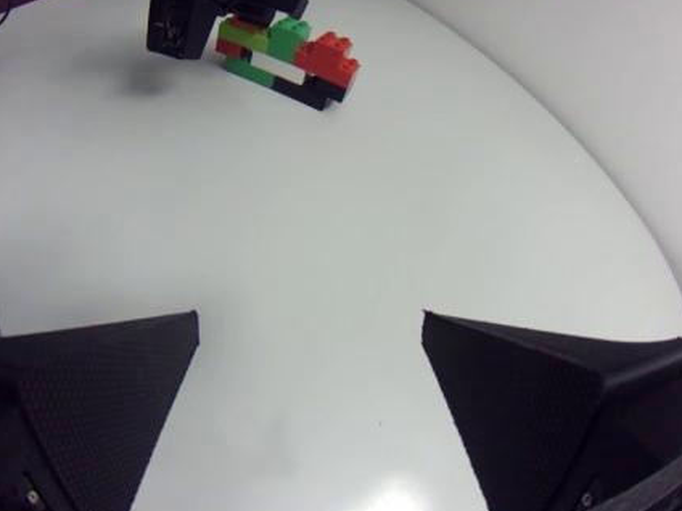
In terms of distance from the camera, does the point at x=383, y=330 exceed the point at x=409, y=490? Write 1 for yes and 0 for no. 1
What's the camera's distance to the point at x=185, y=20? approx. 215 mm
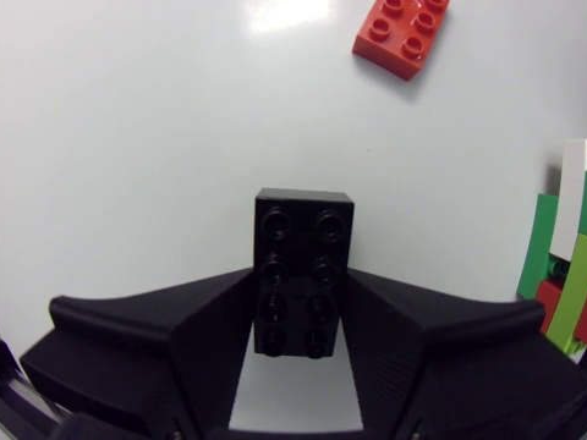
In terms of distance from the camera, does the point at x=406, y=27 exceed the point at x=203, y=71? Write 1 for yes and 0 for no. 0
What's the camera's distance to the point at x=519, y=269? approx. 127 mm
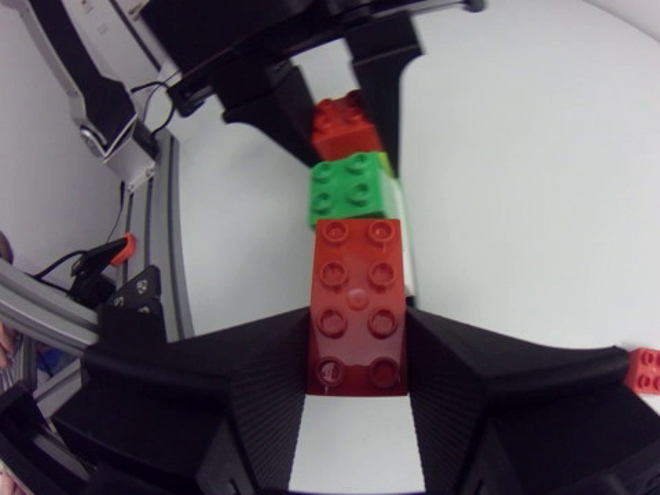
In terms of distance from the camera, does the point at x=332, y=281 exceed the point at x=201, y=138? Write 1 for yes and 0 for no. 0
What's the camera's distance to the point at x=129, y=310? approx. 209 mm
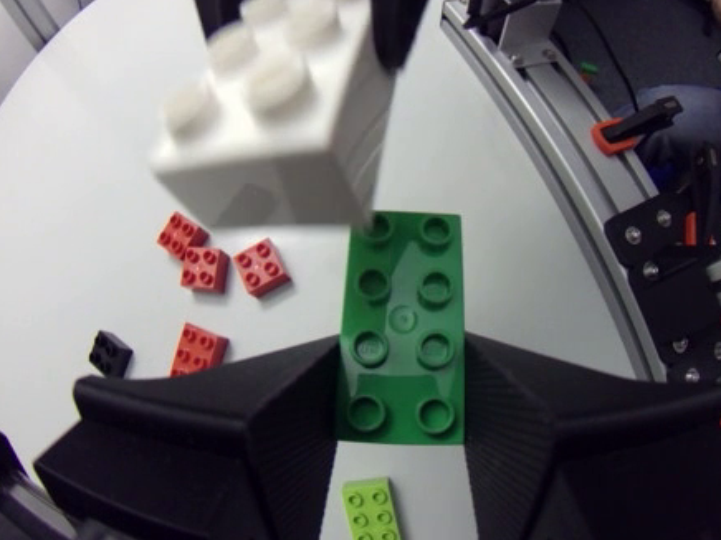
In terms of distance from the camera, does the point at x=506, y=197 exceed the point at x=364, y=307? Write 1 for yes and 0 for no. 1
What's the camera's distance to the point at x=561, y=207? approx. 271 mm
